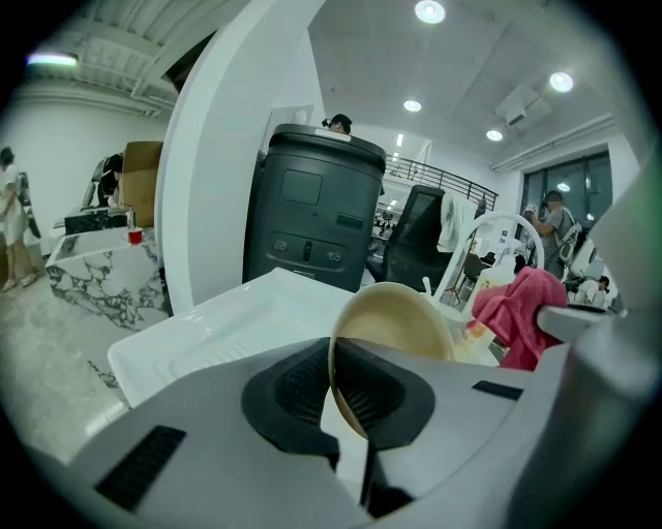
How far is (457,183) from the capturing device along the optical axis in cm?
465.6

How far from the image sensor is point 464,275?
2.591 m

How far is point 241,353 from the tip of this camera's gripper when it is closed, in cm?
24.1

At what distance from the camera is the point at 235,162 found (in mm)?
427

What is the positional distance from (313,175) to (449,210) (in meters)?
0.663

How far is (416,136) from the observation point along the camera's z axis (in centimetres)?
428.8

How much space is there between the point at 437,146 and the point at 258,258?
699.4cm

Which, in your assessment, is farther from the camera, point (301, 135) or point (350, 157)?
point (350, 157)

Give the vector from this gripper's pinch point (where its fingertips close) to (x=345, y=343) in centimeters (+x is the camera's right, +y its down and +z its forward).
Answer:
(0.2, 0.0, -1.2)

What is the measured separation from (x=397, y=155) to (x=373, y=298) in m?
6.805

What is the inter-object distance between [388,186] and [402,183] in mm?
562

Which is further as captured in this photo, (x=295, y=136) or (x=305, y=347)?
(x=295, y=136)

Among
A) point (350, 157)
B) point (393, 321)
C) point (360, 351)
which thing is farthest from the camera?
point (350, 157)

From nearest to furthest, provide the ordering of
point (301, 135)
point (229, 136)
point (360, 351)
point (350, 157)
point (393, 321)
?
point (360, 351) → point (393, 321) → point (229, 136) → point (301, 135) → point (350, 157)

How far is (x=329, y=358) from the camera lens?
99 millimetres

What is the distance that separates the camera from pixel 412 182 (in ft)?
16.545

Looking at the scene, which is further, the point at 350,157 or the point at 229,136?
the point at 350,157

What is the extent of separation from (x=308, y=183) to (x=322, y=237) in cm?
22.4

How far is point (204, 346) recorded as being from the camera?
0.210 m

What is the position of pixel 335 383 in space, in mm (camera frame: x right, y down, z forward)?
(4, 88, 98)

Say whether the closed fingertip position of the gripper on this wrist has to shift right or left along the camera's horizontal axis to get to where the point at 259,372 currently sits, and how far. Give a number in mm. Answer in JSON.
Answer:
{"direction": "left", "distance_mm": 40}

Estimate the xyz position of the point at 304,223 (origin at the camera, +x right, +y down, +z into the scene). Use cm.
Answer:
(-10.6, -16.4, 62.1)

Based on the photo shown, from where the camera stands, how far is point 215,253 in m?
0.476

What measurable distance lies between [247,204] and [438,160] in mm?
6965

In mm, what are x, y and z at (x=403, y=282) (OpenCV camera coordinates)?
(434, 111, 875)

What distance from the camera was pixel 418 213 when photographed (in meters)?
0.752

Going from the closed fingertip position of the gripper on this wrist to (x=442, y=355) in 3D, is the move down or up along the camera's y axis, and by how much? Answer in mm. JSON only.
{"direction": "down", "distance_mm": 35}
